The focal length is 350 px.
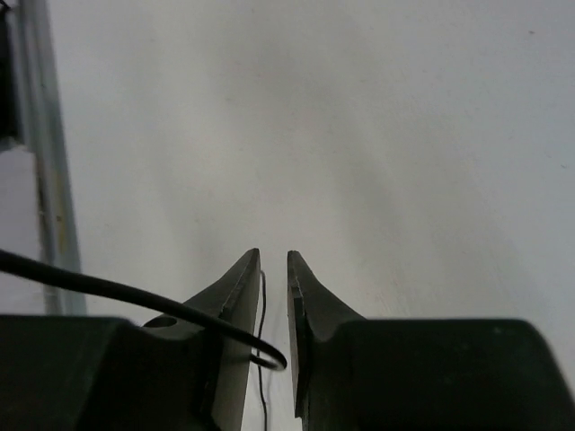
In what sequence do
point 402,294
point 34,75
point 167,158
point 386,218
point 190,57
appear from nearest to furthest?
point 402,294
point 386,218
point 167,158
point 190,57
point 34,75

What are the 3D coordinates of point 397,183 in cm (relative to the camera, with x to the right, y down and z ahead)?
(10.7, -3.6, 34.4)

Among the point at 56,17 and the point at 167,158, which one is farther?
the point at 56,17

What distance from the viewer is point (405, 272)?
32.0 cm

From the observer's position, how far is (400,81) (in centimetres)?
37.4

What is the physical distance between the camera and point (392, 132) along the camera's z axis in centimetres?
35.9

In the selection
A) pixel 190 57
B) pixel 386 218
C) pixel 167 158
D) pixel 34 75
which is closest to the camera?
pixel 386 218

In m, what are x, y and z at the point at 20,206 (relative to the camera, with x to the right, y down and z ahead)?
(-0.309, -0.016, 0.402)

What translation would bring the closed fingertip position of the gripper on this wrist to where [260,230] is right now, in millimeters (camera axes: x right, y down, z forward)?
(-20, -7, 202)

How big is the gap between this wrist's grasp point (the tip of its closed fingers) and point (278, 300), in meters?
0.190

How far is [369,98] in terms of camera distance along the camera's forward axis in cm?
37.4

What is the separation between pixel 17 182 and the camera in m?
0.412

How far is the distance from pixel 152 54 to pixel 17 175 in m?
0.219

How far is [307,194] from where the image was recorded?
0.355 meters

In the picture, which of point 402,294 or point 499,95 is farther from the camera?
point 499,95

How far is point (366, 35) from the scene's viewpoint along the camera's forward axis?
396 mm

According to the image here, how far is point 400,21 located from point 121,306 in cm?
43.2

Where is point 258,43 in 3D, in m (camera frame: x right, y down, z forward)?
(-0.035, -0.211, 0.416)

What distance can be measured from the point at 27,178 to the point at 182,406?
0.473m

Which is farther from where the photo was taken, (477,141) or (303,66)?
(303,66)

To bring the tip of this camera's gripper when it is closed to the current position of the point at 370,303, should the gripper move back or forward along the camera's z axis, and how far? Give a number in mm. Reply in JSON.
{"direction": "forward", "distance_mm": 168}

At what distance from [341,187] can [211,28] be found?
0.875ft

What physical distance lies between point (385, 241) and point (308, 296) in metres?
0.251

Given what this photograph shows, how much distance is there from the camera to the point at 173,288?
349 mm

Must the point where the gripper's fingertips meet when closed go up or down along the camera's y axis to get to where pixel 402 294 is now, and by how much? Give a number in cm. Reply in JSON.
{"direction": "down", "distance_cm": 5.0}

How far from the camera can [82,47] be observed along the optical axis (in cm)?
45.8

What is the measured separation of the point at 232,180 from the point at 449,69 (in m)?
0.258
